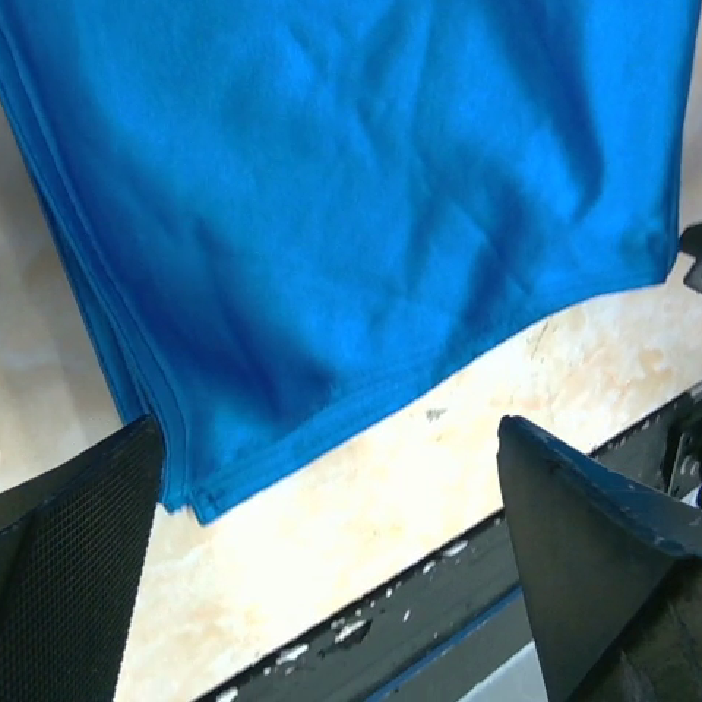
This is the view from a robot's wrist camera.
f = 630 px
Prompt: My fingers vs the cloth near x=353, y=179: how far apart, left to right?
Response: 0.7 centimetres right.

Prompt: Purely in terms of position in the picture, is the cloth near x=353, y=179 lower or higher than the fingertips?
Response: Higher.

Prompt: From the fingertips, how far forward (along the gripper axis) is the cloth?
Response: 8.6 centimetres.

